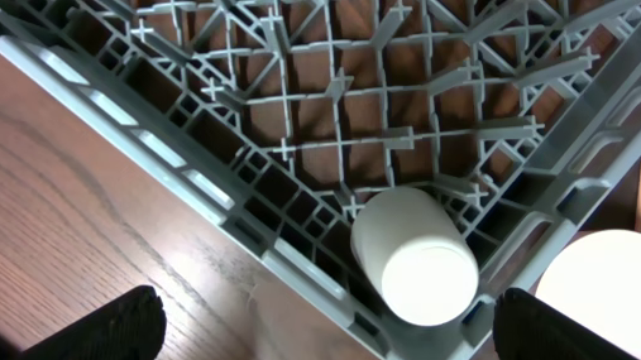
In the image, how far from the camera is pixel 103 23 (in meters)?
0.304

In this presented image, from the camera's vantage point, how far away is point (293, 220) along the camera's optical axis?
1.056 feet

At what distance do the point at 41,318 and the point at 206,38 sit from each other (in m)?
0.265

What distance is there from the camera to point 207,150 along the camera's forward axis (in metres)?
0.315

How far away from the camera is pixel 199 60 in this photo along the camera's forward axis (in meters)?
0.306

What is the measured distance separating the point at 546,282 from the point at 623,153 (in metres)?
0.141

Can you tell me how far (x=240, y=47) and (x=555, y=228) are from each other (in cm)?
25.1

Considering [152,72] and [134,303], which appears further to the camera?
[152,72]

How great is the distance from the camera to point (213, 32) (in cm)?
31.1

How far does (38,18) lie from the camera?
29.9 cm

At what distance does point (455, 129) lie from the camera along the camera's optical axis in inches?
12.68

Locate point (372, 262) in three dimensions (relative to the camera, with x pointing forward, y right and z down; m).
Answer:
(0.258, 0.032, 0.051)

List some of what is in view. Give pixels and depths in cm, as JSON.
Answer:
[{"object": "small white cup", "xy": [416, 270], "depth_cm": 23.4}]

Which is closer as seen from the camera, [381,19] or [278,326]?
[381,19]

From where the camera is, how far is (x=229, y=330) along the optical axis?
1.127ft

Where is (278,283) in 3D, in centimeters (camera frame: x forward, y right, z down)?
(34.1, -3.4, 8.5)

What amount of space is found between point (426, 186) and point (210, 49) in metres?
0.199

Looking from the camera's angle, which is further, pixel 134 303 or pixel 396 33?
pixel 396 33
